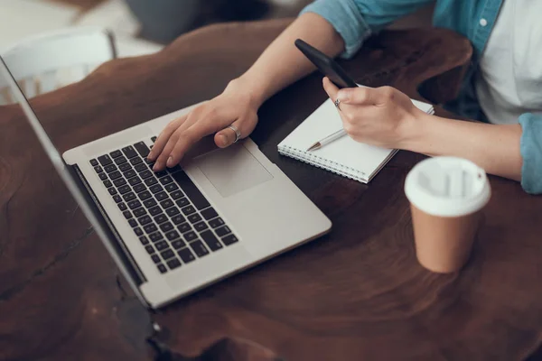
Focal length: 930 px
width of the paper coffee cup at x=445, y=210 = 7.6 cm.
object length the white plastic lid = 9.2 cm.
length (the paper coffee cup at x=445, y=210) = 12.4 cm.
distant one of the white plastic lid, the spiral notebook = The spiral notebook.
the paper coffee cup at x=445, y=210 vs the laptop keyboard farther = The laptop keyboard.
